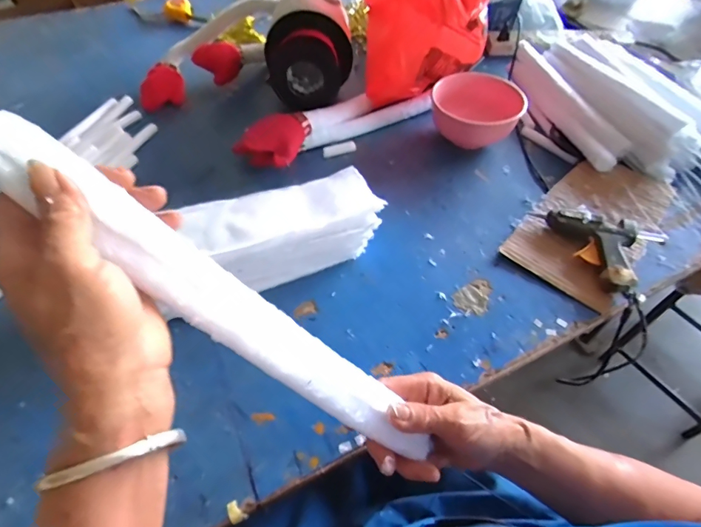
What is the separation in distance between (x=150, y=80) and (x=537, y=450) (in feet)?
2.713

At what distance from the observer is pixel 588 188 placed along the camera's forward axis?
610 millimetres

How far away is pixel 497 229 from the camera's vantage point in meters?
0.591

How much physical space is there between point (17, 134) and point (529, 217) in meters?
0.568

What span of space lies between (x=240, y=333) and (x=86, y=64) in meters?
0.895

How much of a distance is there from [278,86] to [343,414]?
0.605m

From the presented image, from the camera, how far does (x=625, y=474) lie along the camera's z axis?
33.8cm

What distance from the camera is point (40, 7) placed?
1976mm

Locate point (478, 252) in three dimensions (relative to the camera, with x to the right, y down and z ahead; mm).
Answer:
(175, -16, 567)

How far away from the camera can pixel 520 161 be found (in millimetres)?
676

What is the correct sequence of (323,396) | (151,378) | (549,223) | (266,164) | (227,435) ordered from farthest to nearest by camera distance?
(266,164) > (549,223) > (227,435) > (323,396) > (151,378)

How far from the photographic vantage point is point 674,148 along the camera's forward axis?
584 millimetres

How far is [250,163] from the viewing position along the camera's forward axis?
64.6cm

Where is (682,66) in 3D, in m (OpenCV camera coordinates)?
(0.631, -0.373, 0.783)

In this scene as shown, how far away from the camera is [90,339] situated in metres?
0.174

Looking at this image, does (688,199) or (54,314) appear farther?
(688,199)

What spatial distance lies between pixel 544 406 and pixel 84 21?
1541mm

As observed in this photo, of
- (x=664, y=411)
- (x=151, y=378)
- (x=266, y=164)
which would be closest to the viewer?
(x=151, y=378)

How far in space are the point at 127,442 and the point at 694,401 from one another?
149.9 centimetres

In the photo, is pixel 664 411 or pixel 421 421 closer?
pixel 421 421

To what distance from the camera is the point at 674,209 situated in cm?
58.2

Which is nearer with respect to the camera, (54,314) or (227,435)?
(54,314)

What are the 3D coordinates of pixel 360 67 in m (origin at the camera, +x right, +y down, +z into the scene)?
(0.021, -0.408, 0.861)
